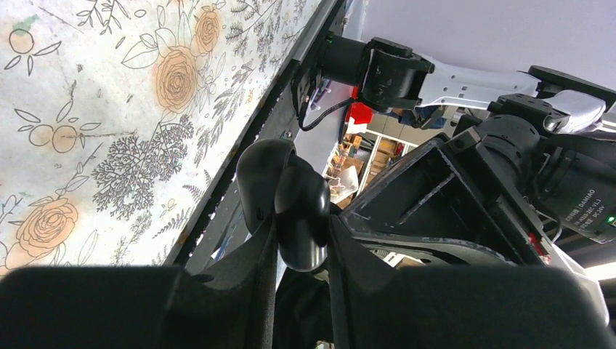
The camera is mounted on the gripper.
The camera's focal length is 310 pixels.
Q1. distance from camera to the spot at (308, 112) (cm)? A rough figure will do. Reply in plain English.
A1. The camera sees the spot at (308, 112) at a depth of 50 centimeters.

Q2. Please compare the spot at (411, 66) and the spot at (460, 65) and say which is nearer to the camera. Reply in plain English.
A2. Between the spot at (411, 66) and the spot at (460, 65), the one more in the foreground is the spot at (411, 66).

Q3. distance camera the spot at (124, 241)
Give it in cm. A rough figure will do. Reply in plain English.
A3. From the lens, the spot at (124, 241) is about 20 centimeters away.

Q4. If you measured from the camera, would the spot at (32, 102) or the spot at (396, 198) be closer? Reply in plain English.
A4. Between the spot at (32, 102) and the spot at (396, 198), the one more in the foreground is the spot at (32, 102).

Q5. what is distance of the spot at (307, 192) to the camera
Give it in cm. A rough figure will do. Reply in plain English.
A5. Relative to the camera, the spot at (307, 192) sits at a depth of 12 centimeters.

